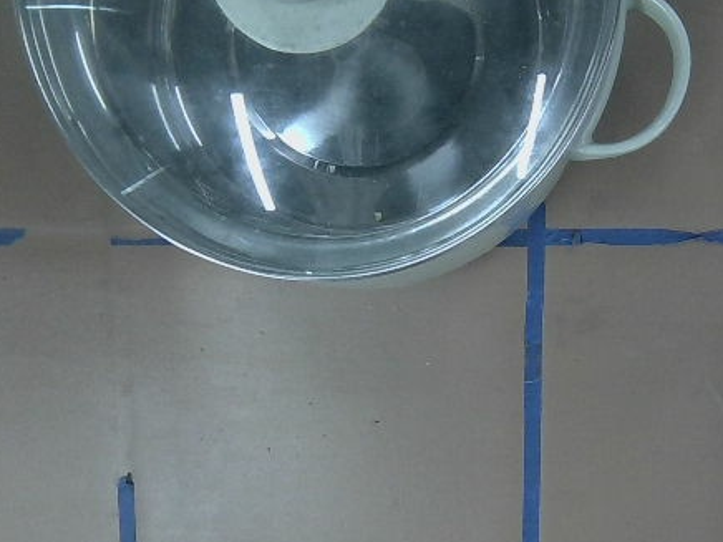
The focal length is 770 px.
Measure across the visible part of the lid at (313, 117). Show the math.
Physical size ≈ 21.6 cm
Edge pixels: (55, 117), (587, 117)
Size in pixels = 587 - 55 = 532 px
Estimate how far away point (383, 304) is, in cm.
44.9
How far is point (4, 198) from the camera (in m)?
0.447
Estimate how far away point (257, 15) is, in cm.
27.0
